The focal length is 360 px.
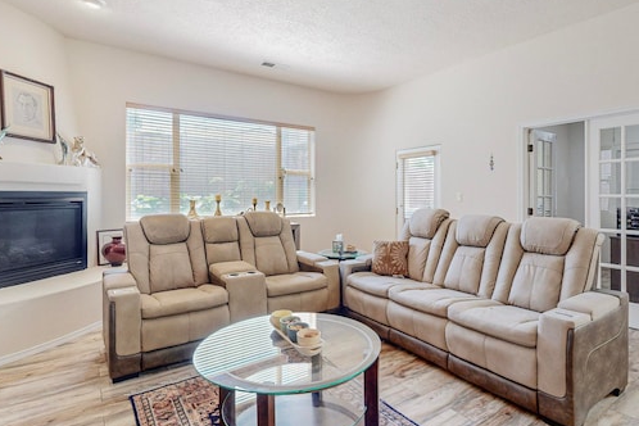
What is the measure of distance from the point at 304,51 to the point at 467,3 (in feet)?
5.76

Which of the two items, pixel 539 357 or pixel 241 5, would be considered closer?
pixel 539 357

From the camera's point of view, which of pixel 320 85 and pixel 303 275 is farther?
pixel 320 85

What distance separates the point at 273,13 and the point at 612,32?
3180 millimetres

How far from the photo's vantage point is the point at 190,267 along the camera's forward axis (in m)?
3.20

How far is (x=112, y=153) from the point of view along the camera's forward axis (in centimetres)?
392

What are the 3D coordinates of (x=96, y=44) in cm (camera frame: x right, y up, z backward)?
(-251, 190, -375)

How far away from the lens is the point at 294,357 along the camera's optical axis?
192 centimetres

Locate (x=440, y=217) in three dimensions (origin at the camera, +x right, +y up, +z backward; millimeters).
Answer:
(1137, -35, -3537)

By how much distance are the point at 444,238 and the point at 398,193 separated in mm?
2297

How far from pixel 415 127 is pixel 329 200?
1727mm

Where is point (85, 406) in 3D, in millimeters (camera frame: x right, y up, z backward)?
(-1428, -1171, -2130)

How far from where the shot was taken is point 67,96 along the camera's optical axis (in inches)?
140

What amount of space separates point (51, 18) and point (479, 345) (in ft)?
15.0

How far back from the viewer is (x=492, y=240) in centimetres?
309

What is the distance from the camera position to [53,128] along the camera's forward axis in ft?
10.8

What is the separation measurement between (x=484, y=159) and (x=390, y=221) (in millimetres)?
1706

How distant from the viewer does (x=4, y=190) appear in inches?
108

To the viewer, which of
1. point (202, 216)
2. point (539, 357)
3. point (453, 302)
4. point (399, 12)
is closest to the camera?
point (539, 357)

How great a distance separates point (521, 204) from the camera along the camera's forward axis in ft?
14.1

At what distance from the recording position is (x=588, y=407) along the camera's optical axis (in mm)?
2129

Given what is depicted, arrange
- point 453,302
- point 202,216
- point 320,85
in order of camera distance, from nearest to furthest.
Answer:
point 453,302
point 202,216
point 320,85

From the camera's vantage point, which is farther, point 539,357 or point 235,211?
point 235,211
